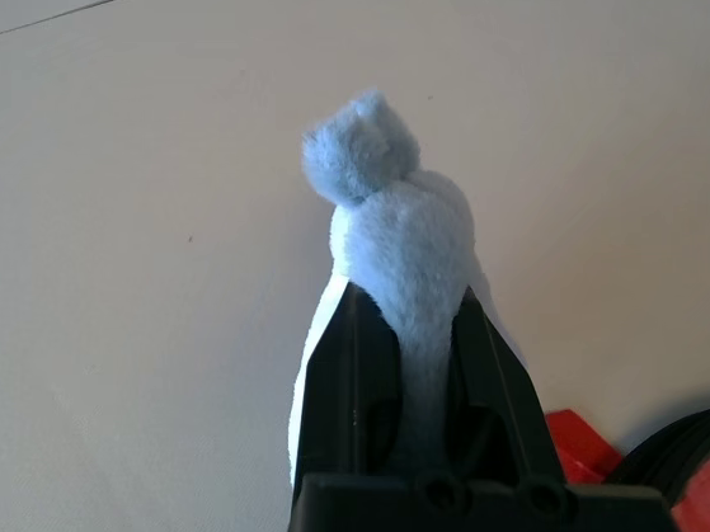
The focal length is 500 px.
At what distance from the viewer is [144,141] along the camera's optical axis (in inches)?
7.51

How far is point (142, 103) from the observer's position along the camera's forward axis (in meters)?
0.198

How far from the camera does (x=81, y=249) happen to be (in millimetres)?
174

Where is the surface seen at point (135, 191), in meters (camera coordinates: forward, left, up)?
(0.182, 0.080, 0.027)

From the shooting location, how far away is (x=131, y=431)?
148 millimetres

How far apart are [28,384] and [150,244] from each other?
0.056m

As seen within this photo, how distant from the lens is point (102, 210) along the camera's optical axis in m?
0.180

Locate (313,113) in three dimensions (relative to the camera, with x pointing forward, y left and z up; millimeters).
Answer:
(197, 17, 60)

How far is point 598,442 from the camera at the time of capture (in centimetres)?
15.8

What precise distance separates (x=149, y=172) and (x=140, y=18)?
3.34 inches

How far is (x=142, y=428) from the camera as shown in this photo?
5.85 inches

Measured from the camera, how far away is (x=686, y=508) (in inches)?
5.82
